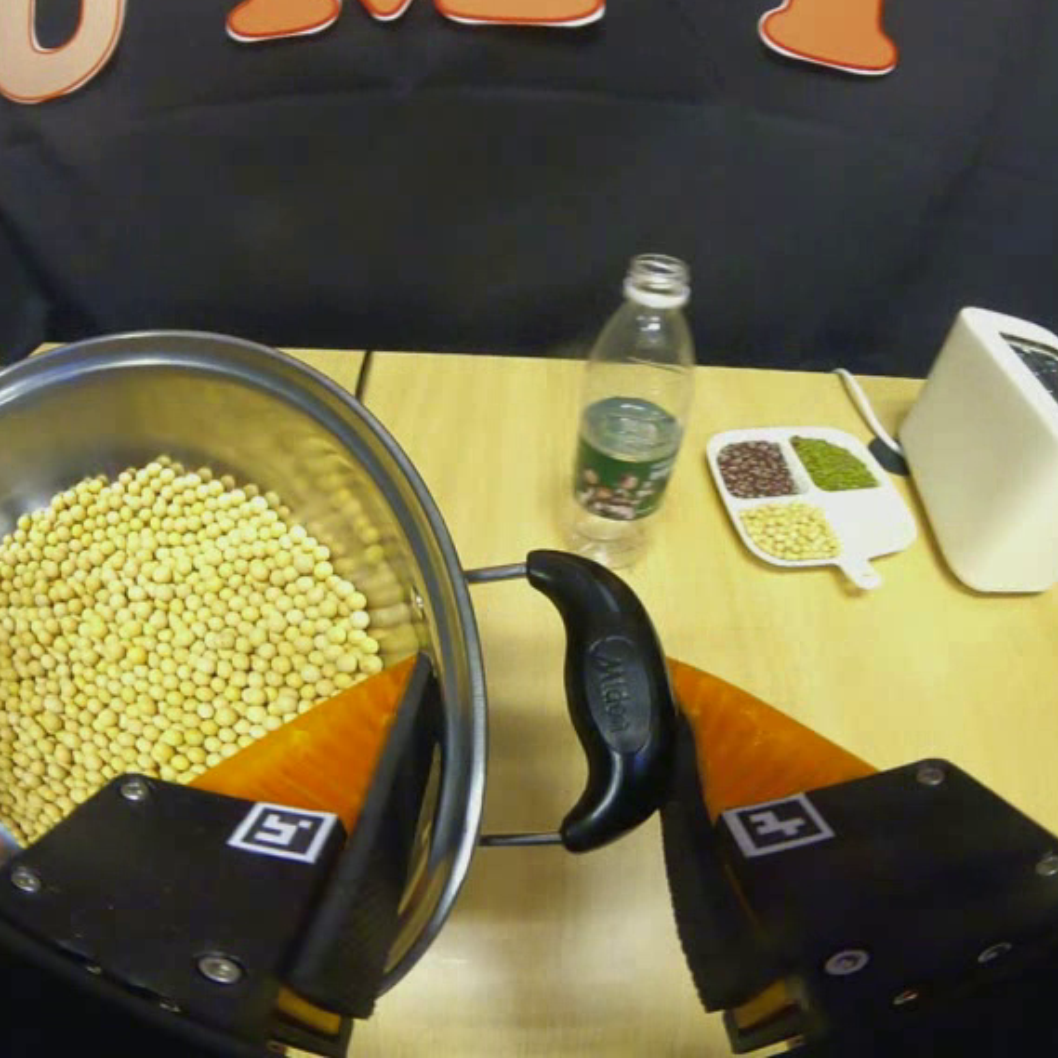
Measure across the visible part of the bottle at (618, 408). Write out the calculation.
Real size ≈ 5.4 cm
Opposite edges: (581, 403), (684, 418)
Size in the image = sqrt((684 - 581)^2 + (418 - 403)^2) = 104 px
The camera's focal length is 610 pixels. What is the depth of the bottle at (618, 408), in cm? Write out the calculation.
Depth = focal length * real size / size in the image = 610 * 5.4 / 104 = 31.7 cm
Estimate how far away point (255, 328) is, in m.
0.66
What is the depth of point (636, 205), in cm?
55.3
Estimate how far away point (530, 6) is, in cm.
41.0
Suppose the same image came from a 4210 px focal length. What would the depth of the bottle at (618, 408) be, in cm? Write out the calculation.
Depth = focal length * real size / size in the image = 4210 * 5.4 / 104 = 218.6 cm
